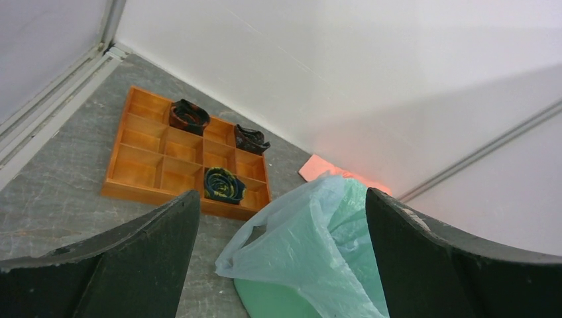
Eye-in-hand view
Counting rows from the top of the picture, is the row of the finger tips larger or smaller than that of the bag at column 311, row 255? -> smaller
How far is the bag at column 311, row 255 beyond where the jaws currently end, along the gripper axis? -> 0.066 meters
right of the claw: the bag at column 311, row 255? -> yes
